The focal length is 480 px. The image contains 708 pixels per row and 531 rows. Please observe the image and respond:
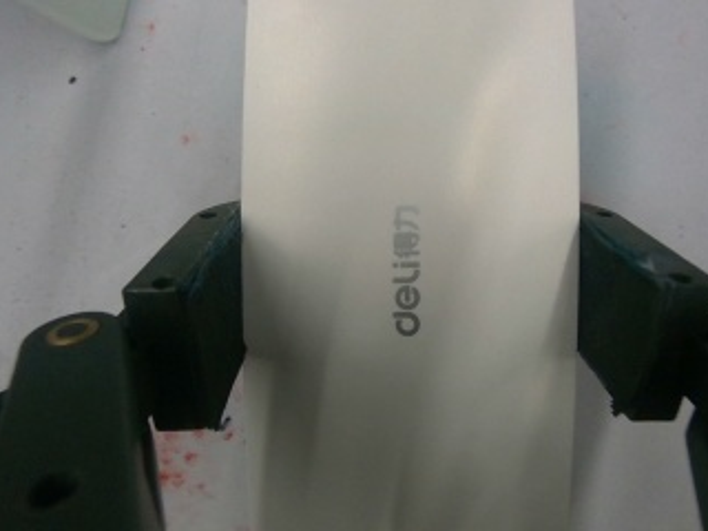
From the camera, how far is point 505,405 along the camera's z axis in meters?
0.092

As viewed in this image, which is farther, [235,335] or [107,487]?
[235,335]

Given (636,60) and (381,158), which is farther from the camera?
(636,60)

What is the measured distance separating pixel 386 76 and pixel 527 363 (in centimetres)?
6.2

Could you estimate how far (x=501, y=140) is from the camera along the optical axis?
3.48 inches

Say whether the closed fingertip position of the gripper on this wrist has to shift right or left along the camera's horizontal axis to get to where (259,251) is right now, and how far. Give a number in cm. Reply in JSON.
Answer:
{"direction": "left", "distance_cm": 2.8}

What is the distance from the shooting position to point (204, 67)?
15.0 centimetres

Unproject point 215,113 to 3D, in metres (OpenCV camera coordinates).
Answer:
(-0.042, -0.046, 0.148)

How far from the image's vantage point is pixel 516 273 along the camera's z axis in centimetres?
9.0

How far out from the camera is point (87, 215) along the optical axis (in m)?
0.157

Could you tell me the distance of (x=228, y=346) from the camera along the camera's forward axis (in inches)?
3.53

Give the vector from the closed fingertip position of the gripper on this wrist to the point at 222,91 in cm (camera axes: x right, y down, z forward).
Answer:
(-5.0, -4.8, 4.1)

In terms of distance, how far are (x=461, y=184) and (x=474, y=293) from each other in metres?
0.021

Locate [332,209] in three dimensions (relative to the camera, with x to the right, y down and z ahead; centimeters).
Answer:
(-0.4, -1.1, 9.3)

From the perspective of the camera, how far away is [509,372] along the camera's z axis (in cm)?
9.2

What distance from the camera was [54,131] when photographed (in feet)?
0.528

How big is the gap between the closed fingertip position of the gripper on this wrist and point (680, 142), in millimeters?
79

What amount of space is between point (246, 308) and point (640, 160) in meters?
0.105

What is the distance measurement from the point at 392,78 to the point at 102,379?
0.228ft

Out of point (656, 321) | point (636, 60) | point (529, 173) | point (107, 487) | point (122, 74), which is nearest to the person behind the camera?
point (107, 487)

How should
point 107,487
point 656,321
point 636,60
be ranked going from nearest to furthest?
1. point 107,487
2. point 656,321
3. point 636,60

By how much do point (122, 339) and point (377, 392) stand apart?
0.047 meters

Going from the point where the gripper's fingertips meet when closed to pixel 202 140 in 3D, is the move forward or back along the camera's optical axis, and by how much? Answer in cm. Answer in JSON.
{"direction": "forward", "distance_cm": 4.2}

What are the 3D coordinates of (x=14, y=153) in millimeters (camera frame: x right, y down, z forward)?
(-113, -37, 164)

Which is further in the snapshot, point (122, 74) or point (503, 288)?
point (122, 74)

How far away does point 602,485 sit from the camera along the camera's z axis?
11.8 cm

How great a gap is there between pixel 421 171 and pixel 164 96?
0.101 meters
